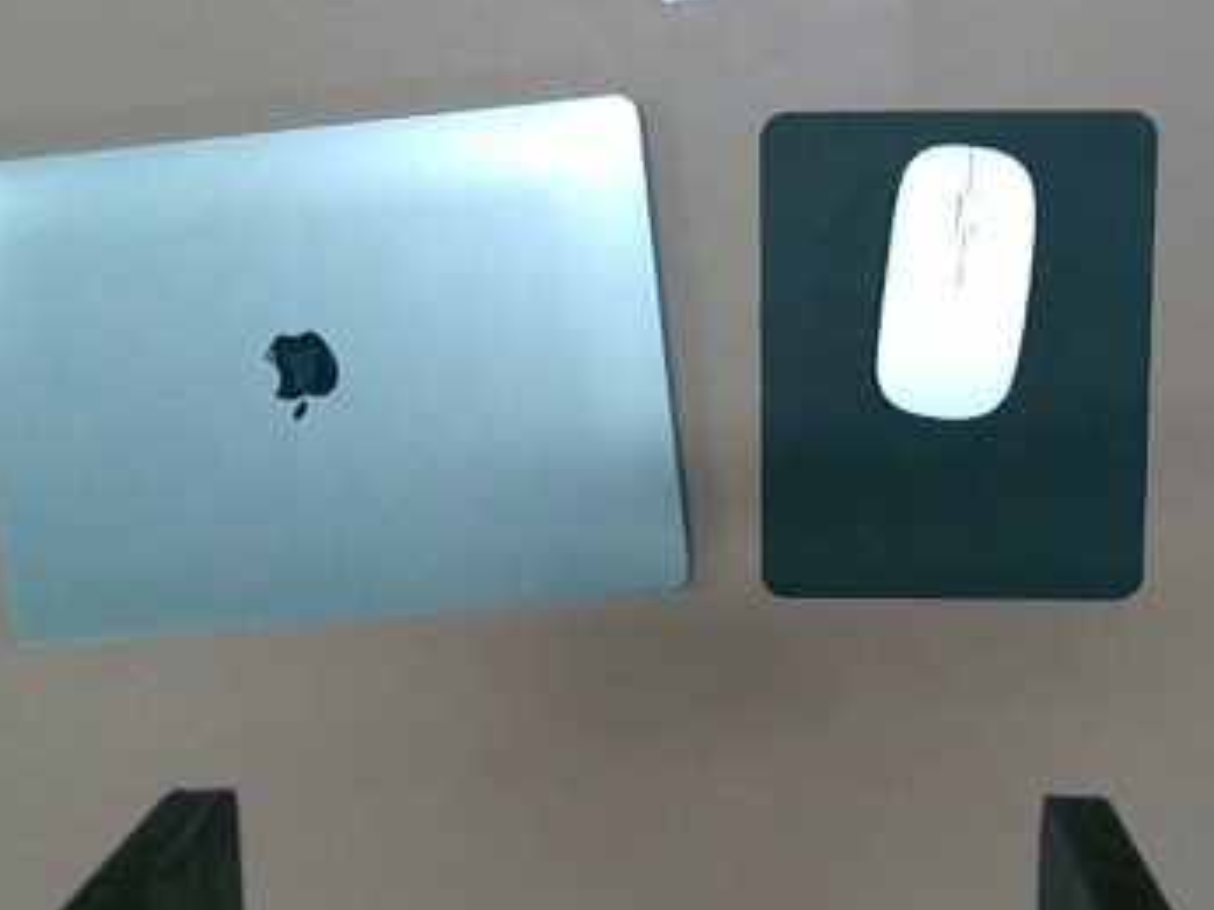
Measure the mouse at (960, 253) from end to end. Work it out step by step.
True size ≈ 11.4 cm
Endpoints: (937, 419), (976, 149)
Size in pixels = √((976 − 937)² + (419 − 149)²) = 273 px
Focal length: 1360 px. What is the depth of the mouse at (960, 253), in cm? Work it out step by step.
Depth = focal length × true size ÷ size in pixels = 1360 × 11.4 ÷ 273 = 56.8 cm
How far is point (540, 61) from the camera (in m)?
0.566
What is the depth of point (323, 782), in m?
0.609
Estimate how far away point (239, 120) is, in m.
0.575
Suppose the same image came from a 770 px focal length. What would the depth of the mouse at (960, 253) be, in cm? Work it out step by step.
Depth = focal length × true size ÷ size in pixels = 770 × 11.4 ÷ 273 = 32.2 cm
